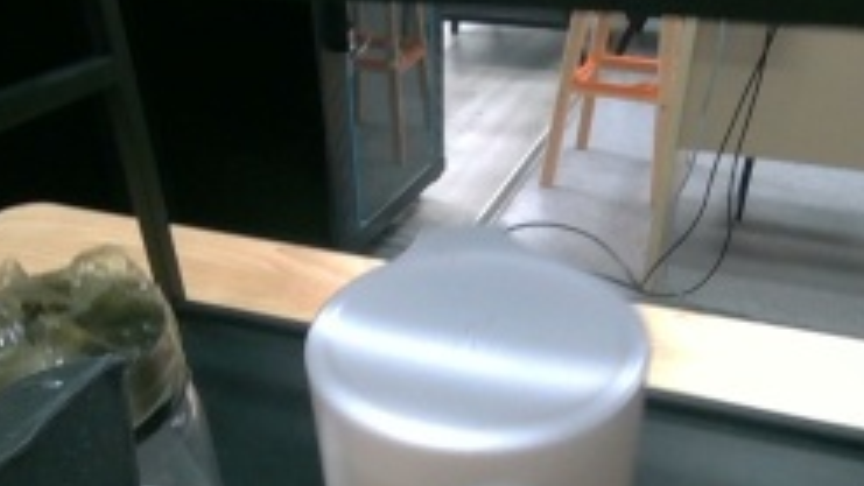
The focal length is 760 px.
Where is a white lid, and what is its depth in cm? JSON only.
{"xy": [473, 351], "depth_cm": 12.8}
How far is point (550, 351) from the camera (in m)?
0.127
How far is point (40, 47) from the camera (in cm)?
112.5
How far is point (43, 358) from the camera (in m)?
0.163
